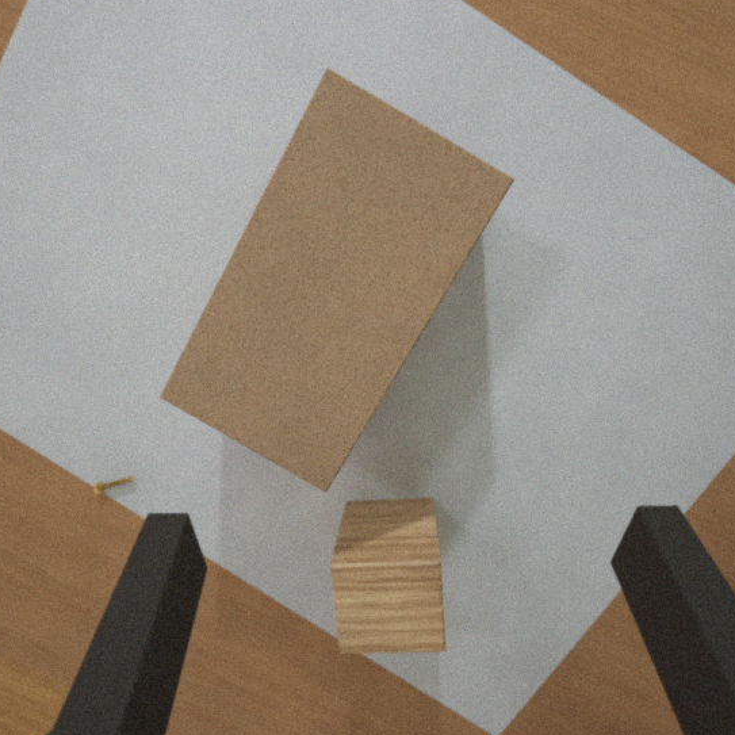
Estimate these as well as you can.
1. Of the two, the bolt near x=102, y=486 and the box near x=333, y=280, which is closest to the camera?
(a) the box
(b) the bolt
(a) the box
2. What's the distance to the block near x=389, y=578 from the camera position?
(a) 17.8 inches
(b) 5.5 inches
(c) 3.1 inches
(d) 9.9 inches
(d) 9.9 inches
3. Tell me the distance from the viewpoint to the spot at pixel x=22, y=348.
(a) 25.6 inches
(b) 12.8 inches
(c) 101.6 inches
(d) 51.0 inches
(b) 12.8 inches
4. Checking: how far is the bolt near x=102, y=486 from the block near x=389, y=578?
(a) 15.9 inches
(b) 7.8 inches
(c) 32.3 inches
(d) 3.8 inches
(b) 7.8 inches
